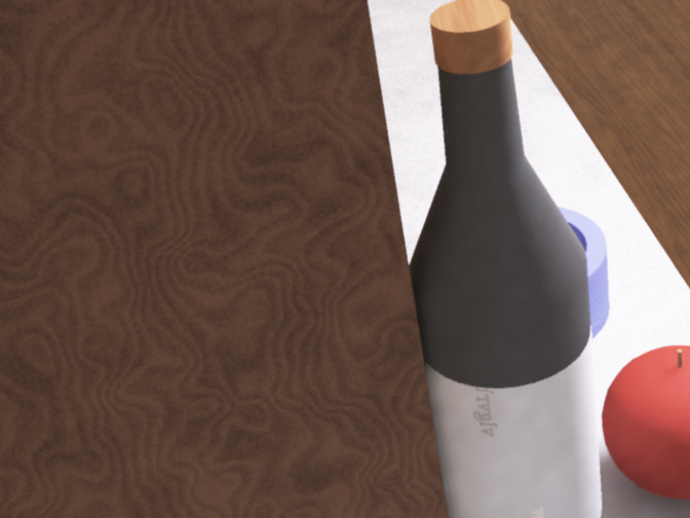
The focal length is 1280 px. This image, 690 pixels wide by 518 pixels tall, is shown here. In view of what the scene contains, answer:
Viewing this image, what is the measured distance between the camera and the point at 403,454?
0.568m

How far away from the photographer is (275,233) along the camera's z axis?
1.612 feet

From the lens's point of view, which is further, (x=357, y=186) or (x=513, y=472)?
(x=513, y=472)

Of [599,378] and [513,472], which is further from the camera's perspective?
[599,378]

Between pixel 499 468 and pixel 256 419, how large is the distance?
0.109 m

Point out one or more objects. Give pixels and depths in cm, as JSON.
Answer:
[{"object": "bottle", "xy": [501, 298], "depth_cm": 50.8}]

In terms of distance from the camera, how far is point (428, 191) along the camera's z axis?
95.1 centimetres

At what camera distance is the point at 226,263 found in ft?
1.617

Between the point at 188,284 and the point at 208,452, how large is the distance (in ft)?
0.280

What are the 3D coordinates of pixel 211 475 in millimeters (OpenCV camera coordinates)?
(-57, 92, 547)

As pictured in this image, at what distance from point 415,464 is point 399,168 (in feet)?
1.455

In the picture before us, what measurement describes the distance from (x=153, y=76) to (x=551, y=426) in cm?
22.8

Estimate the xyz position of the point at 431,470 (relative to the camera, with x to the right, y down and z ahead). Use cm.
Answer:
(3.9, 9.5, 57.7)

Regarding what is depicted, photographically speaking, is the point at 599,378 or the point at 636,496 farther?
the point at 599,378

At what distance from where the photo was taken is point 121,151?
1.501ft

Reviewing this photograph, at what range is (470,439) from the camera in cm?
55.4

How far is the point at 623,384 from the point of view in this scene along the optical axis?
64.6 centimetres

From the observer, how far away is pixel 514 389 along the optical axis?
0.530 m
